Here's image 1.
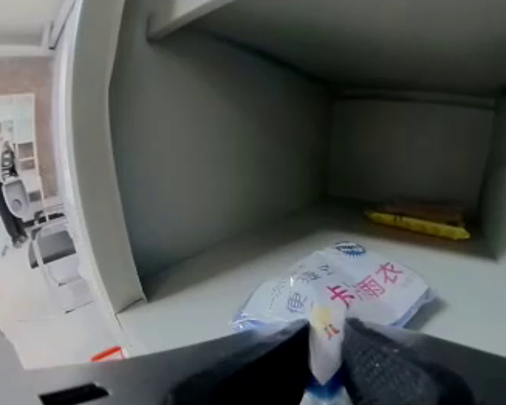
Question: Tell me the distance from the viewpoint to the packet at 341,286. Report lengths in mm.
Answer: 110

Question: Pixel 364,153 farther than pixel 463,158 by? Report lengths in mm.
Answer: 121

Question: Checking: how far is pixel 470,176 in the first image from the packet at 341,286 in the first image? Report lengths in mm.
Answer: 337

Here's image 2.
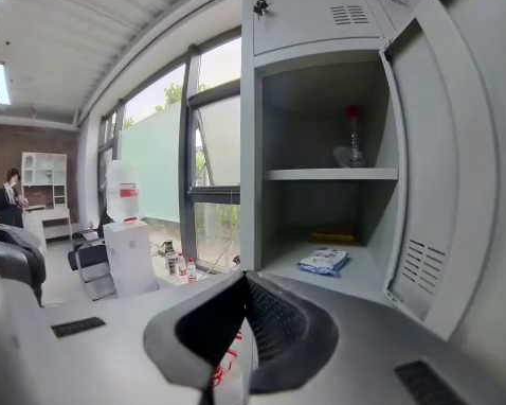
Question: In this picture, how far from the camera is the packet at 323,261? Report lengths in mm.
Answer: 315

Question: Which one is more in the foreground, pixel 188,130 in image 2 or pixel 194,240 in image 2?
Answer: pixel 188,130 in image 2

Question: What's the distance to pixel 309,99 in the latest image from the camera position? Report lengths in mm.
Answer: 385

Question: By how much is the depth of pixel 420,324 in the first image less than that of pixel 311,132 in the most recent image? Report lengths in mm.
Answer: 431

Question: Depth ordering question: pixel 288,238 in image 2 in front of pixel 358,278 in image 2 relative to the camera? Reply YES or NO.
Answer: NO

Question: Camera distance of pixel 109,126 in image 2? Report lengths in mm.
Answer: 2093

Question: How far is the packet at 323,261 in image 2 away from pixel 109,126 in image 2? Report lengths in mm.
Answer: 3567

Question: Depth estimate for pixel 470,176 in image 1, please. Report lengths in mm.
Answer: 260

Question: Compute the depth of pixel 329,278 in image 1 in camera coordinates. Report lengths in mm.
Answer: 115

